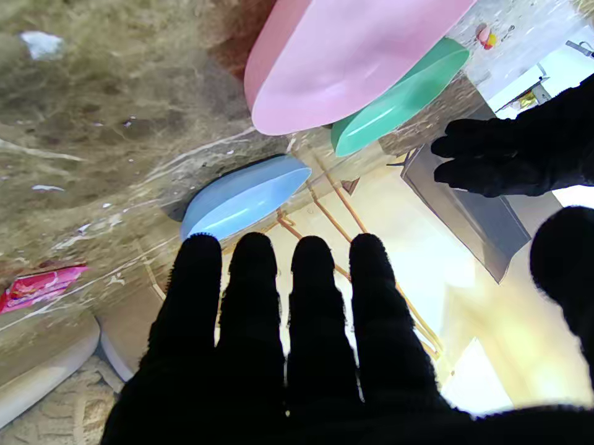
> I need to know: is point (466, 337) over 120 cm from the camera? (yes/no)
No
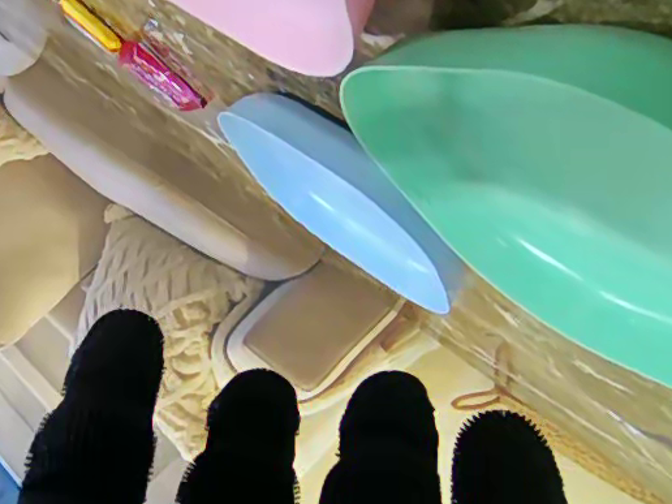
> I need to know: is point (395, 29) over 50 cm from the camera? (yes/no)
No
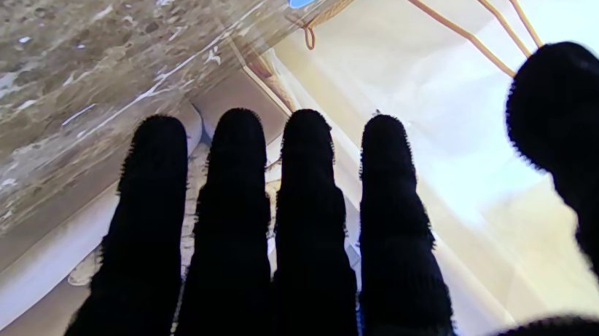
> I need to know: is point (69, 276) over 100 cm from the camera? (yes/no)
No
